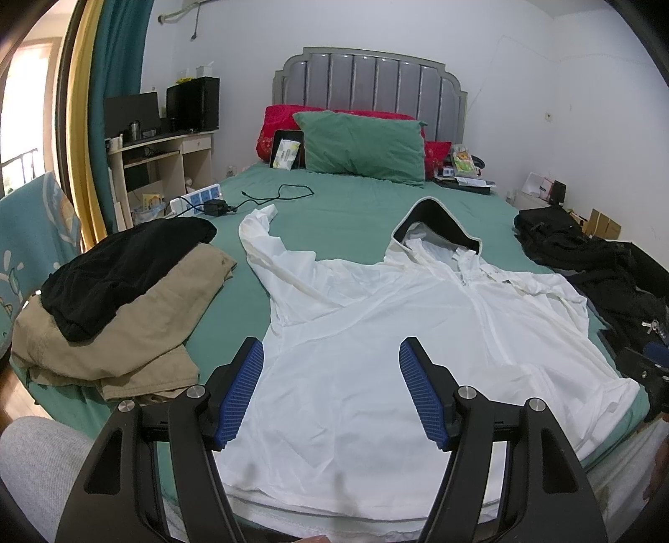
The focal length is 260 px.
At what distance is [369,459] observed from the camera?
16.3 centimetres

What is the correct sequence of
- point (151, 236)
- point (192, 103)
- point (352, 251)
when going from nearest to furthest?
point (151, 236) → point (352, 251) → point (192, 103)

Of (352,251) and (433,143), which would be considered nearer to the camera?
(352,251)

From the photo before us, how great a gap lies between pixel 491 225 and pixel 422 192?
36.2 cm

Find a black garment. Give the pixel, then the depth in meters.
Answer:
[121, 267], 0.275 meters

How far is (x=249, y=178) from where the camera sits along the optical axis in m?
1.050

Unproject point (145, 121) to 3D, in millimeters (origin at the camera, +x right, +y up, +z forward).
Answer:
(-1217, 998, 1147)

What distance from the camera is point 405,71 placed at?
1.354 m

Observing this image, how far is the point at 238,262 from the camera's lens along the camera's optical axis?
1.496 feet

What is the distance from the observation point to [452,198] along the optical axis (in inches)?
39.60

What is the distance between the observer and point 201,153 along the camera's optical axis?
5.172 ft

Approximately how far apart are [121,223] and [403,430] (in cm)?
158.1

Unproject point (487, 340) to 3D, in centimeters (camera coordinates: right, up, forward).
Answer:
(20.7, -8.9, 29.0)

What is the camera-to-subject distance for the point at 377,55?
4.300 feet

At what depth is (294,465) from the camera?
15.5cm

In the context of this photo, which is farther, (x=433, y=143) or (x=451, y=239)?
(x=433, y=143)

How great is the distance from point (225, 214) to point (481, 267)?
25.72 inches

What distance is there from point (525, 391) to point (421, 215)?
43.1 centimetres
